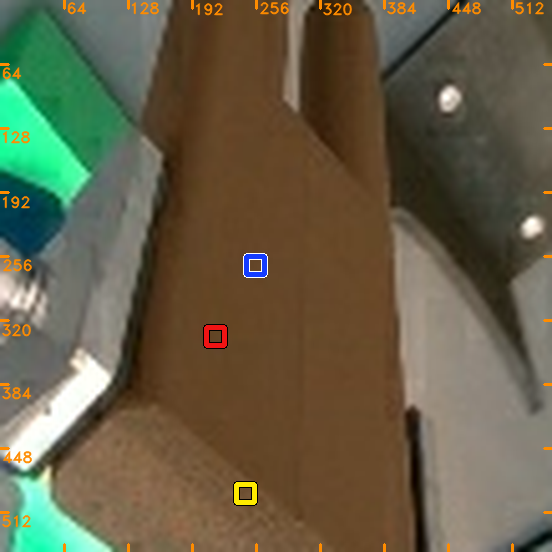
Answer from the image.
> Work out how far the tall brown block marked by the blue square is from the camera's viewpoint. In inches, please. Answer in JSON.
{"result_in": 5.5}
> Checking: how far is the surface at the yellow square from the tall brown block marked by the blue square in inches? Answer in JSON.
{"result_in": 1.3}
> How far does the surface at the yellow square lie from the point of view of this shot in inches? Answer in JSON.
{"result_in": 4.7}
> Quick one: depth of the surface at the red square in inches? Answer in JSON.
{"result_in": 4.9}
